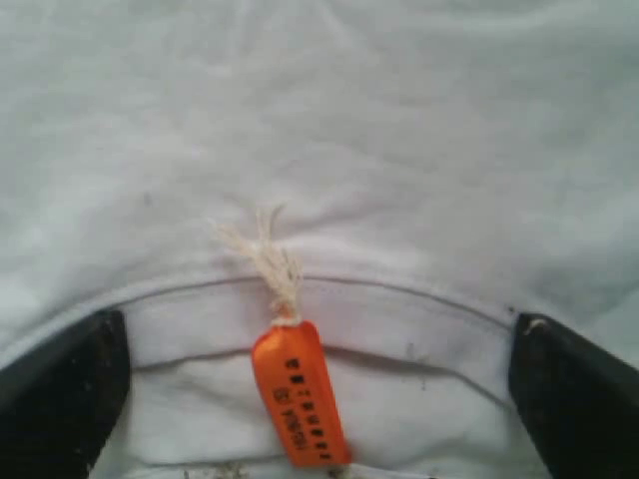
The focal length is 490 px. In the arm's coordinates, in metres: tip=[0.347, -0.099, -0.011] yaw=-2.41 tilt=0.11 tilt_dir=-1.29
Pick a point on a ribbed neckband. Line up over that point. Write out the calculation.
Ribbed neckband: pixel (398, 318)
Where the gripper would land: (324, 348)
Gap right in the picture ≈ 0.019 m
Gap up in the picture ≈ 0.007 m
Picture right, in the arm's axes = (cos(yaw), sin(yaw)) = (cos(-2.41), sin(-2.41)) = (-0.744, -0.668)
Picture up, in the arm's axes = (-sin(yaw), cos(yaw)) = (0.668, -0.744)
Move = gap right · picture right + gap up · picture up = 0.019 · (-0.744, -0.668) + 0.007 · (0.668, -0.744) = (-0.009, -0.018) m
Target = tip + move = (0.347, -0.099) + (-0.009, -0.018) = (0.338, -0.117) m
Length of the move = √((-0.009)² + (-0.018)²) = 0.02012 m
Lined up before the move (within 0.02 m)? 0.02012 ≥ 0.02, so no
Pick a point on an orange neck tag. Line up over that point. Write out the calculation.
Orange neck tag: pixel (299, 394)
Where the gripper would land: (324, 348)
Gap right in the picture ≈ -0.006 m
Gap up in the picture ≈ 0.000 m
Picture right, in the arm's axes = (cos(yaw), sin(yaw)) = (cos(-2.41), sin(-2.41)) = (-0.744, -0.668)
Picture up, in the arm's axes = (-sin(yaw), cos(yaw)) = (0.668, -0.744)
Move = gap right · picture right + gap up · picture up = -0.006 · (-0.744, -0.668) + 0.000 · (0.668, -0.744) = (0.004, 0.004) m
Target = tip + move = (0.347, -0.099) + (0.004, 0.004) = (0.351, -0.095) m
Length of the move = √(0.004² + 0.004²) = 0.006 m
Lined up before the move (within 0.02 m)? 0.006 < 0.02, so yes
